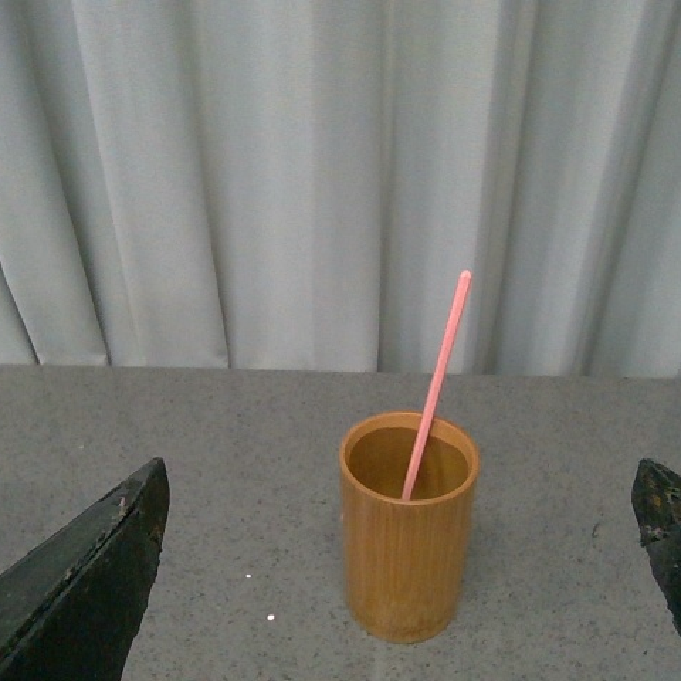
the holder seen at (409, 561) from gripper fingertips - 25.1cm
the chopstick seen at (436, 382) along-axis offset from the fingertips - 22.3cm
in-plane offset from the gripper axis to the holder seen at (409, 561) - right: 2.9cm; down: 20.2cm
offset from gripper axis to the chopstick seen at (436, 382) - right: 4.9cm; down: 12.9cm
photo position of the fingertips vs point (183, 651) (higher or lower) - higher
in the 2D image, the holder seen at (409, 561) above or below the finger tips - below
